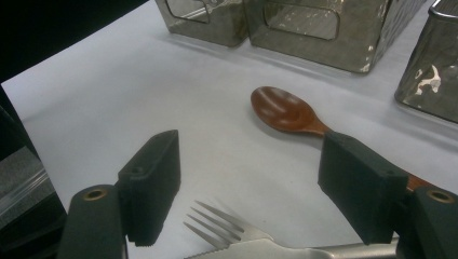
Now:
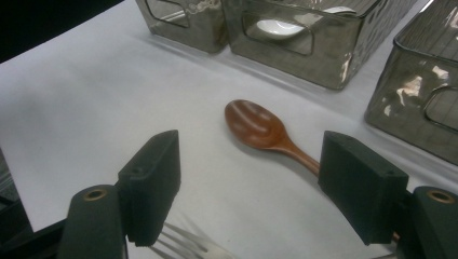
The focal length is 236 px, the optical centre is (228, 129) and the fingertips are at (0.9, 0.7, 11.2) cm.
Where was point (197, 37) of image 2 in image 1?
[216, 32]
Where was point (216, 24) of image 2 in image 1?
[236, 18]
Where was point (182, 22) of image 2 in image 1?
[202, 18]
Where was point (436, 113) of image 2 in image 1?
out of view
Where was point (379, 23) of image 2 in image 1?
[405, 3]
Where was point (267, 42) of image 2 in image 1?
[289, 31]
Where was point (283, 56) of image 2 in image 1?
[306, 44]
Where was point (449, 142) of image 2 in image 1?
out of view
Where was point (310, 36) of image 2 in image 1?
[335, 19]
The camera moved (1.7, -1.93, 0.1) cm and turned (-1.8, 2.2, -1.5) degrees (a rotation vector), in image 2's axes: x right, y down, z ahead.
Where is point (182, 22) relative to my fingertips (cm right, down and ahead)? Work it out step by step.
In image 1: (202, 18)
Lens distortion: small
Corrected for the turn = (202, 18) rotated by (1.8, -2.2, 1.5) degrees = (195, 7)
Parallax in y = 7 − 22 = -15 px
Pixels from centre = 7 − 129 = -122 px
Depth = (focal length × move down − pixels from centre × move ahead) ÷ parallax = (236 × (-1.93) − (-122) × 0.1) ÷ (-15) = (-455.48 − (-12.2)) ÷ (-15) = -443.28 ÷ (-15) = 29.6 cm
Right of the camera ≈ -5.9 cm
Down from the camera ≈ -13.6 cm
Offset = (right, down, depth) − fingertips = (-5.9, -13.6, 29.6) − (0.9, 0.7, 11.2) = (-6.8, -14.3, 18.4) cm
If I closed now, would that point be between the fingertips? no
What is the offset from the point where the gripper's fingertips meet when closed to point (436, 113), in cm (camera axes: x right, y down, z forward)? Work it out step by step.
In image 1: out of view, so can't triangulate
Depth by eye ≈ 15.3 cm
Right of the camera ≈ 13.7 cm
Down from the camera ≈ -1.0 cm
Offset = (right, down, depth) − fingertips = (13.7, -1.0, 15.3) − (0.9, 0.7, 11.2) = (12.8, -1.7, 4.1) cm
If I closed now, would that point be between the fingertips? no
